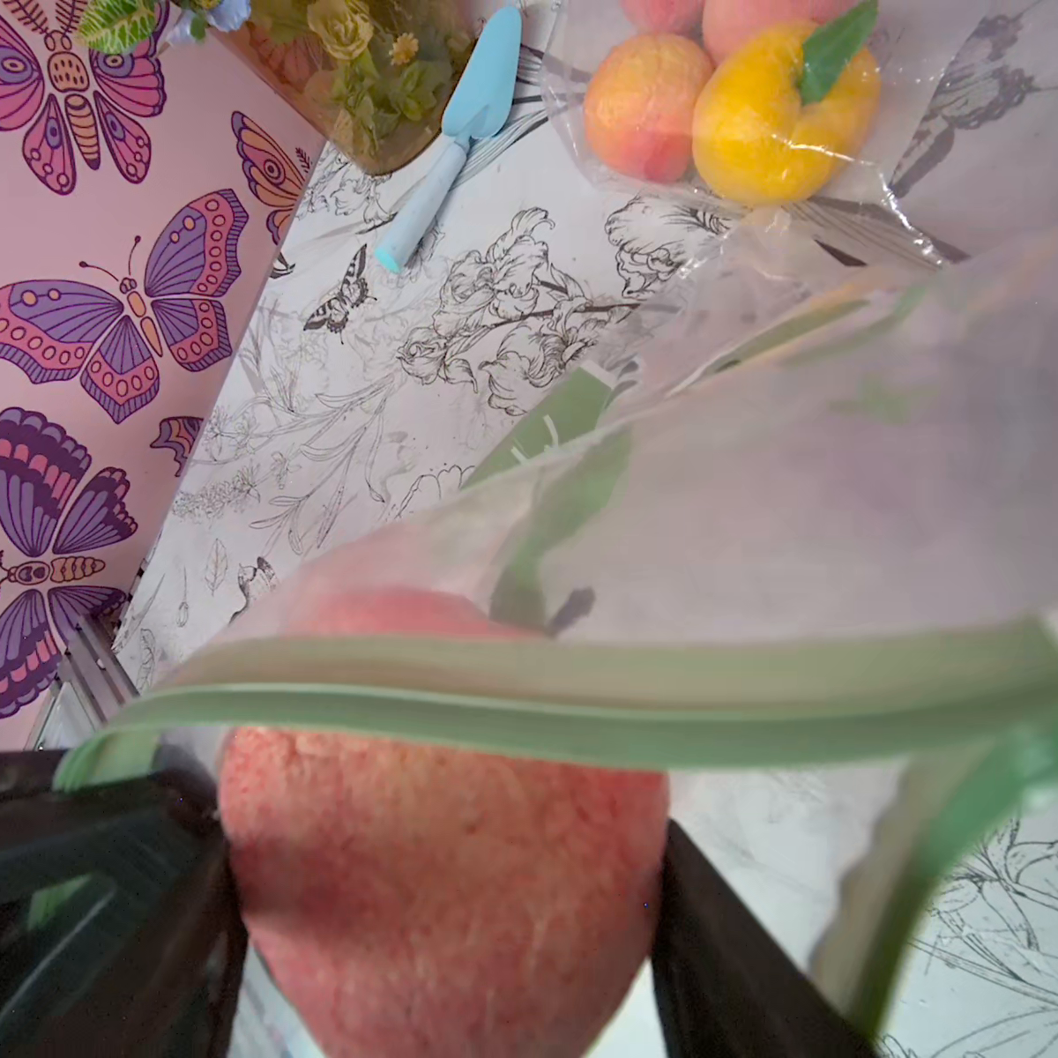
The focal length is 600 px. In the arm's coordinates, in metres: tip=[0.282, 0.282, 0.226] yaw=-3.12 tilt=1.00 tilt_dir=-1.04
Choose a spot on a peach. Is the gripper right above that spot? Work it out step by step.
Peach: pixel (437, 869)
Going straight down, the gripper lands at: (448, 858)
Error right in the image ≈ 0.013 m
Error up in the image ≈ 0.002 m
Image right, in the arm's axes = (cos(yaw), sin(yaw)) = (cos(-3.12), sin(-3.12)) = (-1.000, -0.022)
Image up, in the arm's axes = (-sin(yaw), cos(yaw)) = (0.022, -1.000)
Move = error right × image right + error up × image up = 0.013 × (-1.000, -0.022) + 0.002 × (0.022, -1.000) = (-0.013, -0.002) m
New position = tip + move = (0.282, 0.282) + (-0.013, -0.002) = (0.269, 0.280) m
Distance to move = √((-0.013)² + (-0.002)²) = 0.013 m
Lined up (within 0.02 m)? 0.013 < 0.02, so yes
